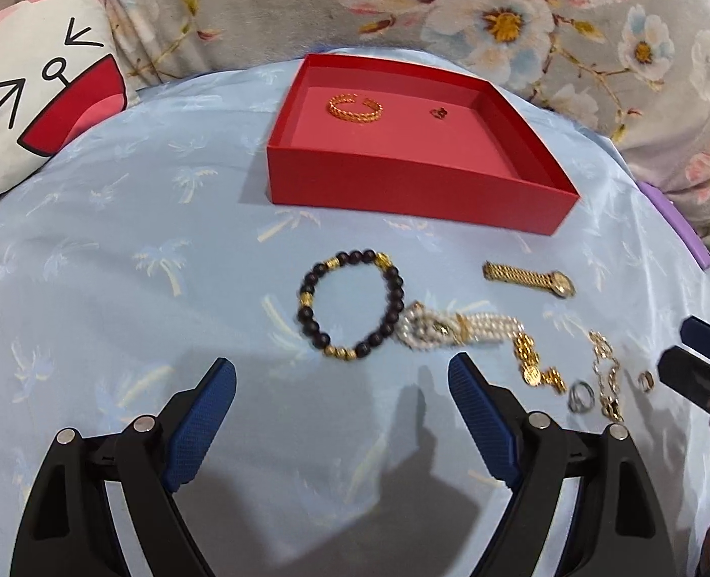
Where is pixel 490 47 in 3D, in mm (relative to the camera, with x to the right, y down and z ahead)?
(219, -369, 343)

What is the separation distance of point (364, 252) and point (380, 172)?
0.053m

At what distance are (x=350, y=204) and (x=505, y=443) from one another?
17.8 centimetres

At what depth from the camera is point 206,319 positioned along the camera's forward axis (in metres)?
0.143

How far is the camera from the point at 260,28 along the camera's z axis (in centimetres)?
32.4

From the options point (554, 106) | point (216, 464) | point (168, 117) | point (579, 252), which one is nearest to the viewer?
point (216, 464)

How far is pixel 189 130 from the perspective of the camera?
0.272 meters

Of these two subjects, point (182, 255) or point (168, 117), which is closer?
point (182, 255)

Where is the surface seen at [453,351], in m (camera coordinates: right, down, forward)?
(0.050, 0.032, 0.152)

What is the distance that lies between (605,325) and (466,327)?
136mm

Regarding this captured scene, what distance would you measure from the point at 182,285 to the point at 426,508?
16.3 centimetres

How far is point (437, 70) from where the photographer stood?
0.314 metres

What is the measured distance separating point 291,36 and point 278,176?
34.4 cm

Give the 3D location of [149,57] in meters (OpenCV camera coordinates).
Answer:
(-0.341, -0.383, 0.325)

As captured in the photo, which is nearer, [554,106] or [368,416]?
[368,416]

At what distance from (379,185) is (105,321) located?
18.8 centimetres

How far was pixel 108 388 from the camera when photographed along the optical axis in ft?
0.355

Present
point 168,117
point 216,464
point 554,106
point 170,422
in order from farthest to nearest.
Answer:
point 554,106
point 168,117
point 216,464
point 170,422

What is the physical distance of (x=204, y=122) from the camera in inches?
11.09

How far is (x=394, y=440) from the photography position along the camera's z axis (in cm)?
12.0

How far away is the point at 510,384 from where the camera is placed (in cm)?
14.2

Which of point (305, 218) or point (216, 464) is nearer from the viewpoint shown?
point (216, 464)

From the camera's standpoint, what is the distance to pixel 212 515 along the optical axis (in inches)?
3.43
